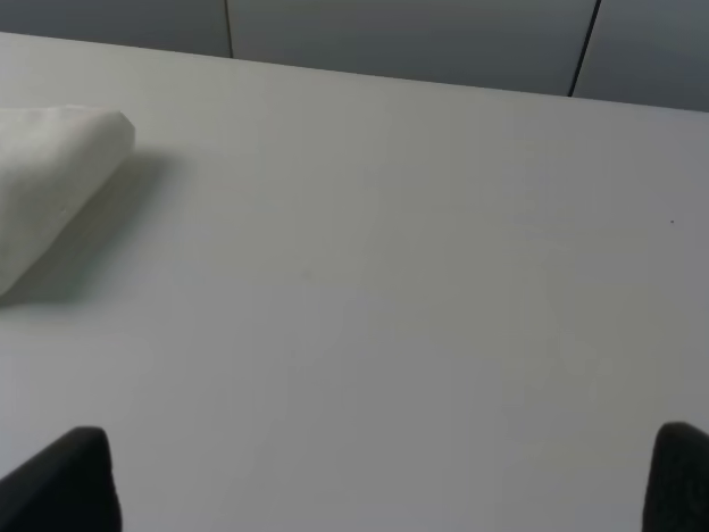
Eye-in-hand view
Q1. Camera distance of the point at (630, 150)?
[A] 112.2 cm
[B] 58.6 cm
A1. B

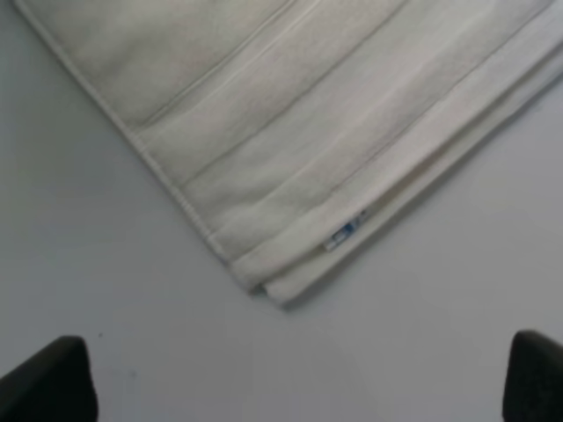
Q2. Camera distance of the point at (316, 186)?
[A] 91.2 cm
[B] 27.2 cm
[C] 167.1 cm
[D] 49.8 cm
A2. B

